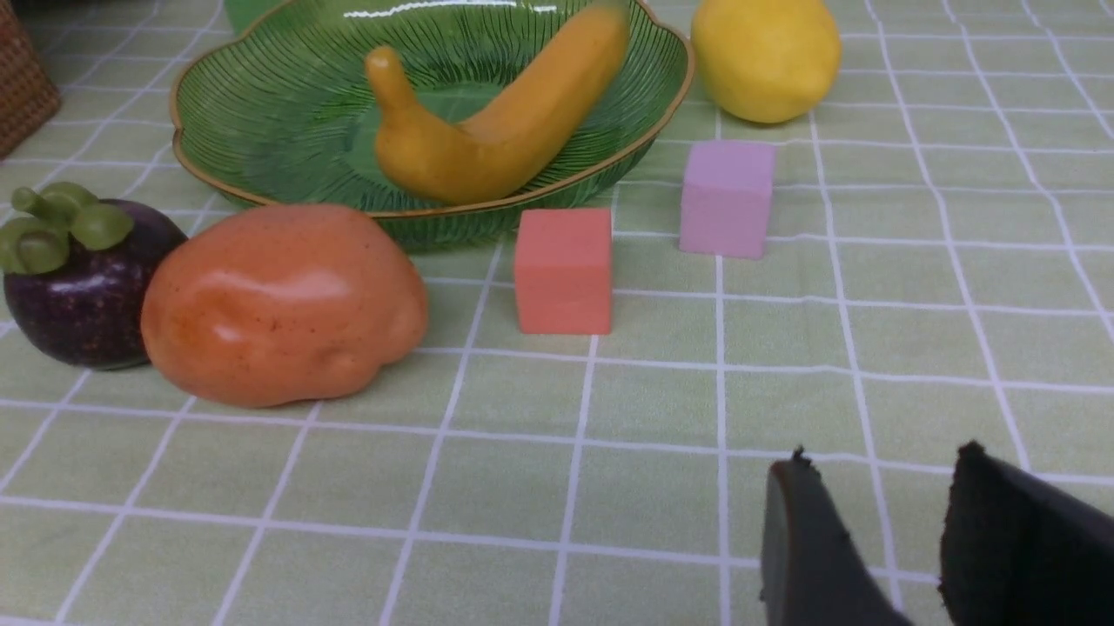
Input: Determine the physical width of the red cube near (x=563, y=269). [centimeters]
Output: My estimate is 3.5 cm.
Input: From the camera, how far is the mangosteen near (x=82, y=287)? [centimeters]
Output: The camera is 27.8 cm from the mangosteen near (x=82, y=287).
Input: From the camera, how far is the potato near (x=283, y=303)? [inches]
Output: It's about 10.0 in away.
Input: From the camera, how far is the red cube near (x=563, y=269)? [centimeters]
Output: Maybe 27.9 cm.
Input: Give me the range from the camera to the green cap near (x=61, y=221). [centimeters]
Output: Looks like 27.6 cm.
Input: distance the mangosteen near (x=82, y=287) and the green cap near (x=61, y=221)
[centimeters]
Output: Estimated: 2.4 cm.
